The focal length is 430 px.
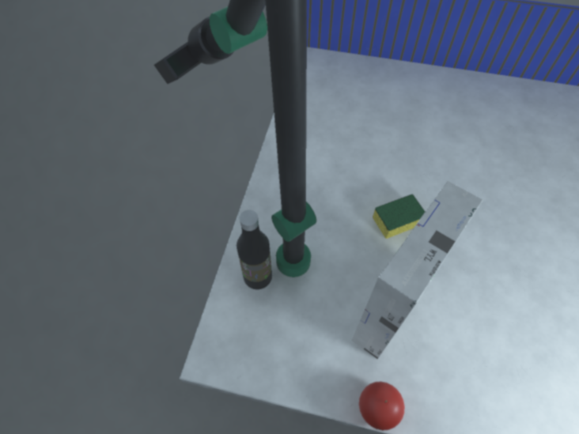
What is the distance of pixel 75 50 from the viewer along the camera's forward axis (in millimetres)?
2370

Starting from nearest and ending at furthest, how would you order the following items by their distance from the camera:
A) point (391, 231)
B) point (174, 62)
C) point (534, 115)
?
point (174, 62), point (391, 231), point (534, 115)

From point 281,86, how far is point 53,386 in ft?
4.687

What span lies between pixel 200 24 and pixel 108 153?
4.959ft

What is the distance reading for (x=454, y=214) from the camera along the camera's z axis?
623 millimetres

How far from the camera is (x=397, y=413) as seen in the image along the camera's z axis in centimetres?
70.0

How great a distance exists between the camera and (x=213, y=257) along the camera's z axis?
1.699 m

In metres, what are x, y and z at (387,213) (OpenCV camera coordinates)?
(0.209, -0.009, 0.925)

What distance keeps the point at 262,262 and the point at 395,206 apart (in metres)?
0.335

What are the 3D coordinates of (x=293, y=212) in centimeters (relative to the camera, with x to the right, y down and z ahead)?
(0.6, -0.8, 70.6)

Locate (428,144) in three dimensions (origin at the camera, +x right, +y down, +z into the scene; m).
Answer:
(0.346, -0.182, 1.079)

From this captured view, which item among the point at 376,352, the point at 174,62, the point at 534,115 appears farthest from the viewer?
the point at 534,115

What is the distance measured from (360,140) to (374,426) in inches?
25.79

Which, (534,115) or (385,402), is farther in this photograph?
(534,115)

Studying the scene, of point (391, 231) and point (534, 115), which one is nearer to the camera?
point (391, 231)

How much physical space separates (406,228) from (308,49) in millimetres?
653

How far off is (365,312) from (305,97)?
1.150 feet

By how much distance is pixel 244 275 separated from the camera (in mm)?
845

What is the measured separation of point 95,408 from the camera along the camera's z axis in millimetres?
1412

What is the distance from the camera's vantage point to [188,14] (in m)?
2.537

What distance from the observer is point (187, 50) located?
683 millimetres

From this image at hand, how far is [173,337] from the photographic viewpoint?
5.028ft
